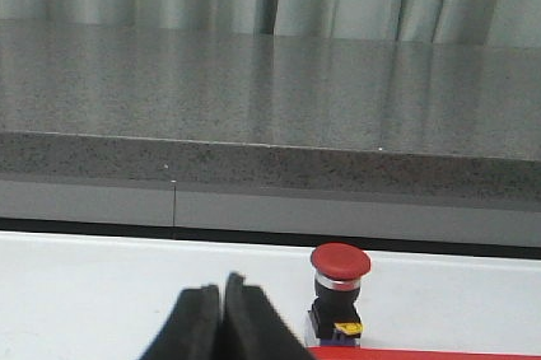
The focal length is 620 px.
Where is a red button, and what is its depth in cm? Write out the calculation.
Location: (339, 261)
Endpoints: (312, 262), (369, 262)
Span in pixels = 369 − 312 = 57 px
True span ≈ 3.7 cm
Distance from the camera = focal length × true span ÷ span in pixels = 620 × 3.7 ÷ 57 = 40.2 cm
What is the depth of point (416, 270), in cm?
54.7
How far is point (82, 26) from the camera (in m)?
1.071
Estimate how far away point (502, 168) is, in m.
0.539
